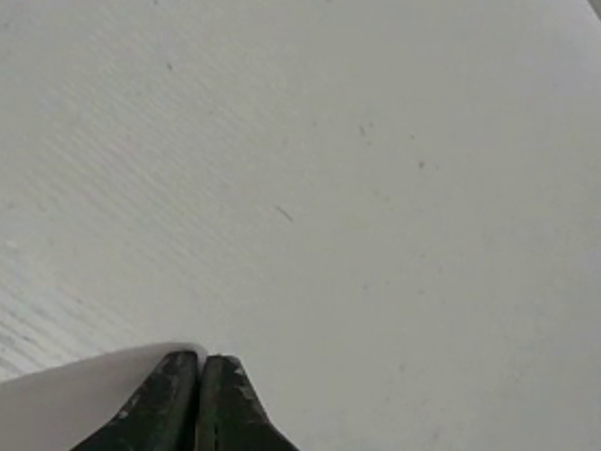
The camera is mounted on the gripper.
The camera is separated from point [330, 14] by 379mm.
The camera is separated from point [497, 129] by 470mm.
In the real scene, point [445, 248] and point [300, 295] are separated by 107mm, point to point.
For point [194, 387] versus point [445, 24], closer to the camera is point [194, 387].
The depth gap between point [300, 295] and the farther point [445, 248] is 78mm.
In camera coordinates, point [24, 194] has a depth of 261mm.
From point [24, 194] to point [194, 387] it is 159mm.
